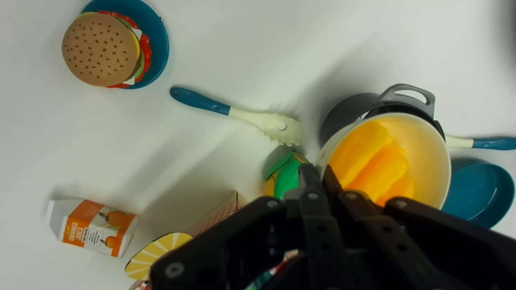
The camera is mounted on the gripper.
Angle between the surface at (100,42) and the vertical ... 75 degrees
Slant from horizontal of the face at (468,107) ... 0 degrees
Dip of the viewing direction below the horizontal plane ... 70 degrees
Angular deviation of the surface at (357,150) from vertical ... 55 degrees
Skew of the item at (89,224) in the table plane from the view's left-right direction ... 21 degrees
